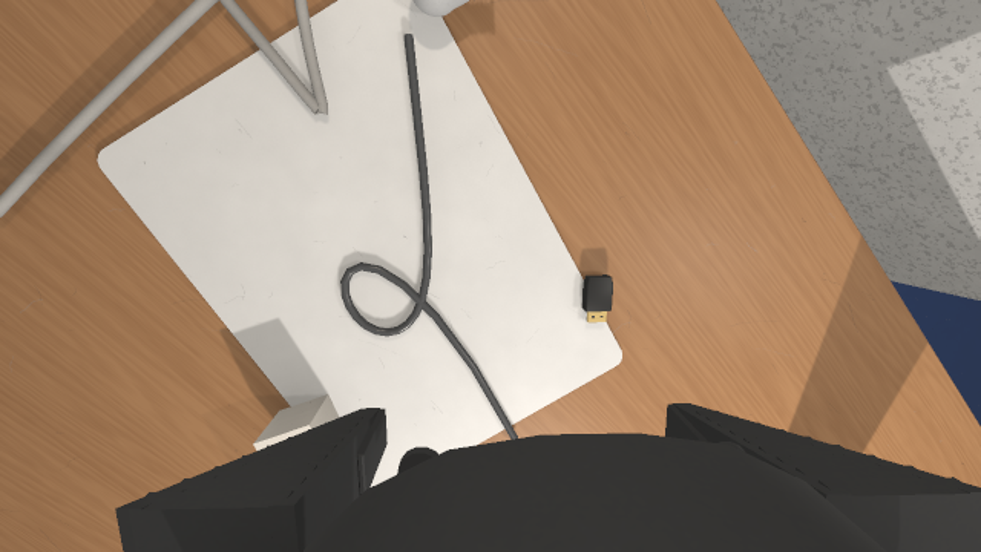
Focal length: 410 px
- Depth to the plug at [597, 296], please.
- Around 295 mm.
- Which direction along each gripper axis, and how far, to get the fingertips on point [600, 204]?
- 74 mm to the right, 50 mm up and 207 mm forward from the fingertips.
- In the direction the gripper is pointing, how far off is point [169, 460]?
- Around 197 mm forward.
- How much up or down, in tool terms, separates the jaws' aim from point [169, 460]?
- You need 141 mm down.
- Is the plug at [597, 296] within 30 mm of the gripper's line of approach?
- No.
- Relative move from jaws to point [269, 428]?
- 157 mm to the left, 101 mm down and 173 mm forward in the gripper frame.
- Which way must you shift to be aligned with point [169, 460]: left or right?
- left
